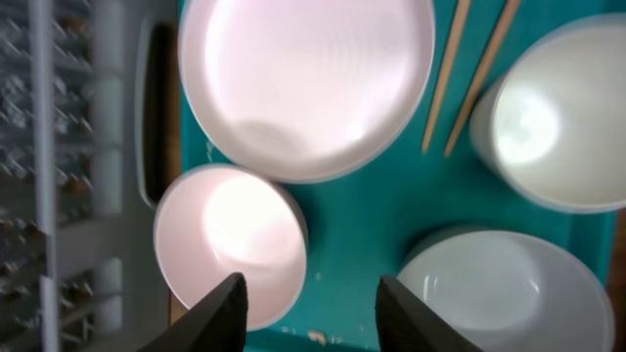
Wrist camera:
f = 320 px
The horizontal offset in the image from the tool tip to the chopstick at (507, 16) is 0.123m right.
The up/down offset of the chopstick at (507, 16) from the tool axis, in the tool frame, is 0.080m up.
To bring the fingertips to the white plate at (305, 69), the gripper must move 0.005m left, 0.043m up and 0.180m forward.
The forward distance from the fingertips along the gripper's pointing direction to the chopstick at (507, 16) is 0.151m.
